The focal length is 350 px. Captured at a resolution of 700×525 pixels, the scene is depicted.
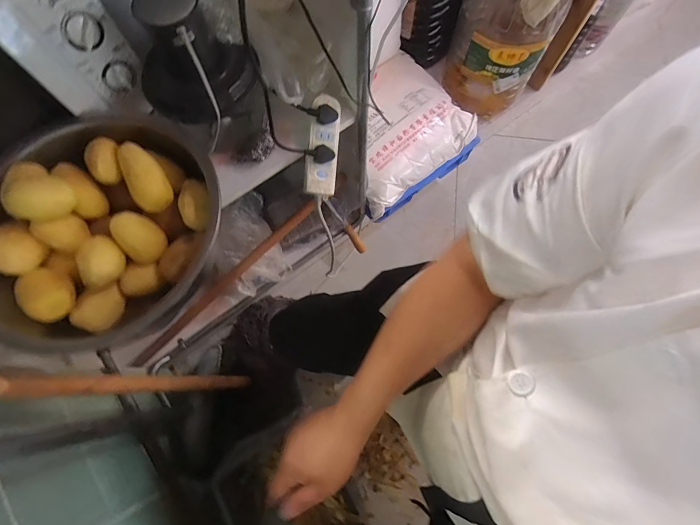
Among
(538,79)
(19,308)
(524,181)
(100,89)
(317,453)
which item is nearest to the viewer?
(524,181)

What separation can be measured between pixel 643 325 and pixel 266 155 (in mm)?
575

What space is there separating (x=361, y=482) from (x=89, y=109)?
104.9 cm

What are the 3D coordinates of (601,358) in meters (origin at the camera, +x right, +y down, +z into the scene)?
(0.171, 0.066, 0.237)

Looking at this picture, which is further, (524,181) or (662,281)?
(524,181)

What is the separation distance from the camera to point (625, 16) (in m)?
1.411

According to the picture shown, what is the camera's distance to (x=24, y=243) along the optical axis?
1.606 ft

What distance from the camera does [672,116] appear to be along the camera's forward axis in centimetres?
18.4

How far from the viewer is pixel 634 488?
240 mm

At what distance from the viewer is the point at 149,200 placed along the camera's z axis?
0.510 metres

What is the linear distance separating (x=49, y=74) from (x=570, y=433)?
2.398 ft

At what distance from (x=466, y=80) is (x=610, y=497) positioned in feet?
4.105

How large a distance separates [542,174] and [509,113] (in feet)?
4.169

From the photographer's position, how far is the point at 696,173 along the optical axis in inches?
6.74

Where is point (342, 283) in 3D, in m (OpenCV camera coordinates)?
(-0.025, 0.070, 1.171)

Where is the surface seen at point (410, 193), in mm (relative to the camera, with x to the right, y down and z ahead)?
(182, -208, 1040)

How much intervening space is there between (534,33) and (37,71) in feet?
3.669

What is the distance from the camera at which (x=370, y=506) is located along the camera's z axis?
0.955 meters

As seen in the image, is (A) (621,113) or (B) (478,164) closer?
(A) (621,113)

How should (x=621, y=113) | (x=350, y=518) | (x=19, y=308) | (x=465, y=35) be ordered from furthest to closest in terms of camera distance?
(x=465, y=35)
(x=350, y=518)
(x=19, y=308)
(x=621, y=113)

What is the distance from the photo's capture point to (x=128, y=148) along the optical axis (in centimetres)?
49.8

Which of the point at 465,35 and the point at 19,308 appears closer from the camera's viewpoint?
the point at 19,308

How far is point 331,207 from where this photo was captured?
3.242ft
